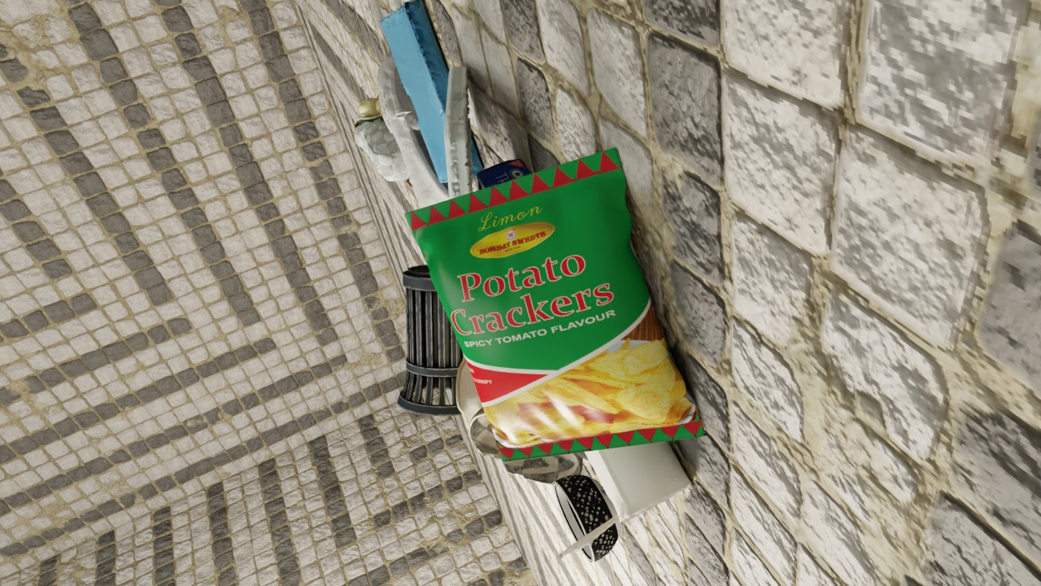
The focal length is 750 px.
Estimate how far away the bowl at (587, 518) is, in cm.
104.3
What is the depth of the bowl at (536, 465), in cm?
110.6
